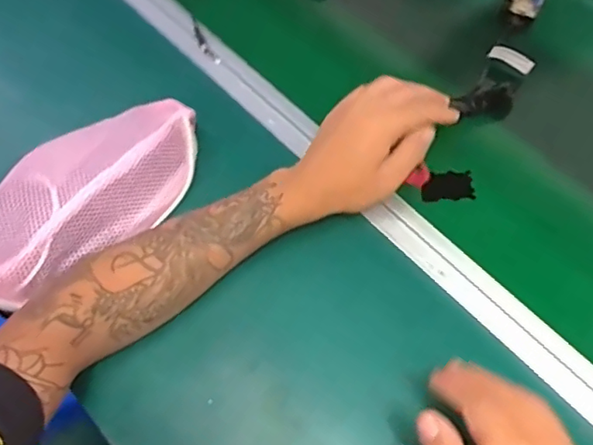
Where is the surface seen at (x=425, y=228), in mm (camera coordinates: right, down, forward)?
(127, 6, 567)

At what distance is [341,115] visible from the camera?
51.3cm

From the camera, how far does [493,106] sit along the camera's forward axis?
0.61 metres

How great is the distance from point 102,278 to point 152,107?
0.20 m

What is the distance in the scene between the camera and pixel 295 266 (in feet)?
1.68

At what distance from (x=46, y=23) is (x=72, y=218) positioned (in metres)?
1.01

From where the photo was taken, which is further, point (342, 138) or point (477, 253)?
point (477, 253)

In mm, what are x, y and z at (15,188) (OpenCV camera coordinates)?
(-251, -30, 506)

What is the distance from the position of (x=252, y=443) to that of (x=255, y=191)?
8.29 inches

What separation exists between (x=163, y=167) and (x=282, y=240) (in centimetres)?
13.4

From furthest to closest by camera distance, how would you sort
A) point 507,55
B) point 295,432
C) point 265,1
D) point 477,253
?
point 265,1, point 477,253, point 507,55, point 295,432

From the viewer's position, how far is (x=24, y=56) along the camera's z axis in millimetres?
1294

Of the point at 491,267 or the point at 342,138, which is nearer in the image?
the point at 342,138

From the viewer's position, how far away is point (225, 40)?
882 mm

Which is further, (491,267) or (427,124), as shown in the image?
(491,267)

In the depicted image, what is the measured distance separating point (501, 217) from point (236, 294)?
1.264 feet

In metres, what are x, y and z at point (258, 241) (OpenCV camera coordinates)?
(-0.033, 0.017, 0.501)

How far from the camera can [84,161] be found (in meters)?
0.55

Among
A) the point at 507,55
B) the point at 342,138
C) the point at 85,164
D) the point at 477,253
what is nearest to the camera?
the point at 342,138

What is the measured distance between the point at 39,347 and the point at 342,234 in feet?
0.88

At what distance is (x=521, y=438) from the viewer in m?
0.32

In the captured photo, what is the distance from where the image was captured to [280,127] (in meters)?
0.60

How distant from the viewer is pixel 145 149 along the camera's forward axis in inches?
20.71
